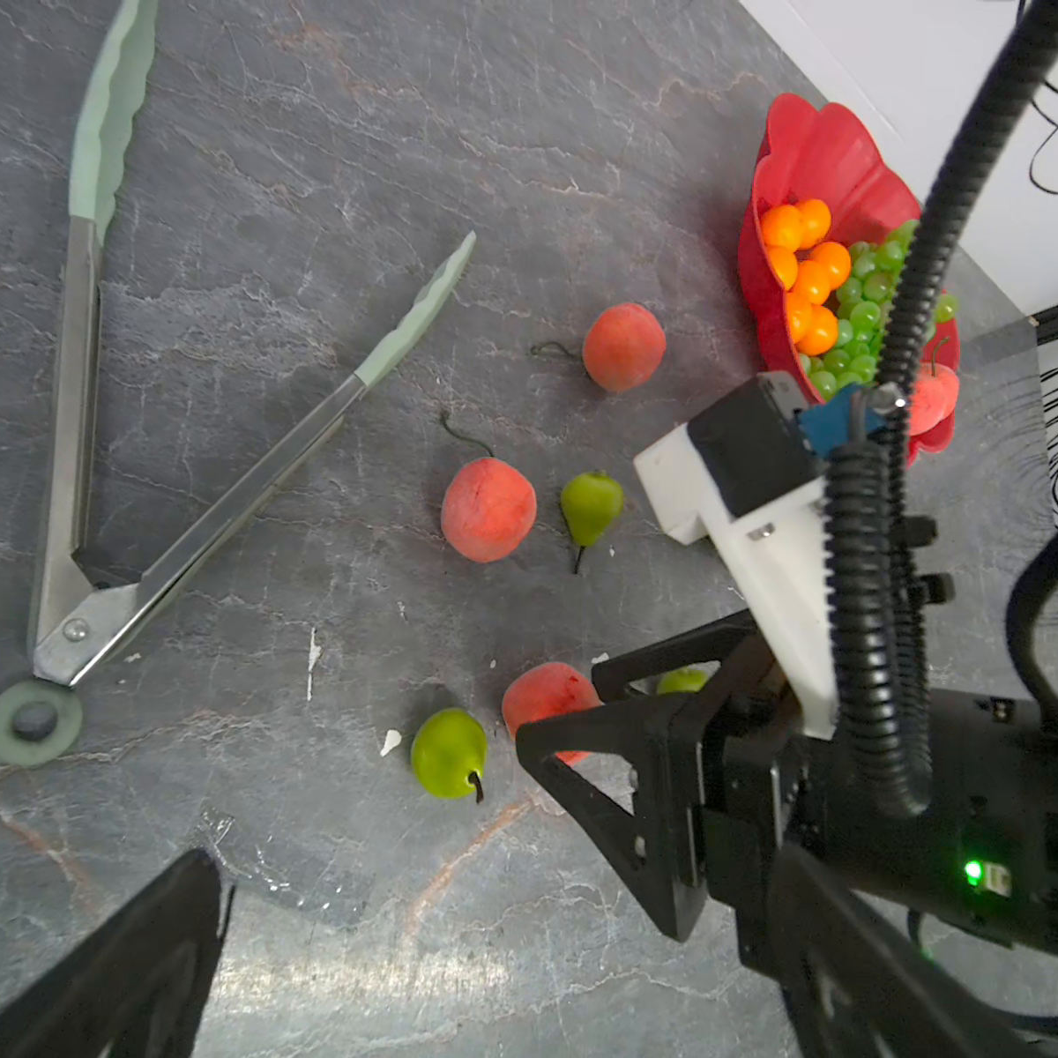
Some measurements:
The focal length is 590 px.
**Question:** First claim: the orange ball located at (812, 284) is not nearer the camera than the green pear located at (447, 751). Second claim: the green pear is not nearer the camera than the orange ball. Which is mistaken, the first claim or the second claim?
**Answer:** The second claim.

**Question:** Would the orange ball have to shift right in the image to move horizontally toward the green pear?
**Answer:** No.

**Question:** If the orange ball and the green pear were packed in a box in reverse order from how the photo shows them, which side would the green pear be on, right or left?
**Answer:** Right.

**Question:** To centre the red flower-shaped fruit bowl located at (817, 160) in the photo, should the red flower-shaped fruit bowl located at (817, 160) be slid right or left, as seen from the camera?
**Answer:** Left.

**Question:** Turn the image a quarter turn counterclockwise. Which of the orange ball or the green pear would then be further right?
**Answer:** The green pear.

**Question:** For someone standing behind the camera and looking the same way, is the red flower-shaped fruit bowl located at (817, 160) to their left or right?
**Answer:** Right.

